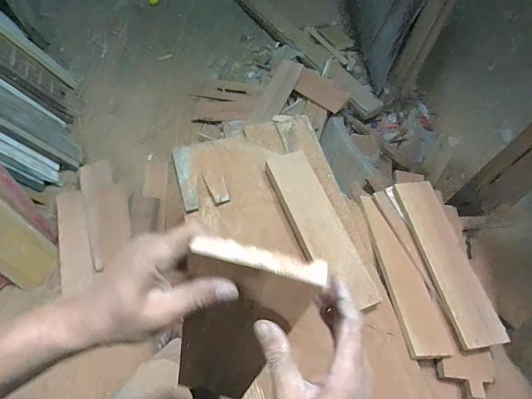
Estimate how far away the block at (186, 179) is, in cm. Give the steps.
Opposite edges: (180, 146), (190, 213)
True size: about 18.3 cm
Apparent size = sqrt((190 - 180)^2 + (213 - 146)^2) = 68 px
Focal length: about 370 px
Distance = focal length * true size / apparent size = 370 * 18.3 / 68 = 99.6 cm
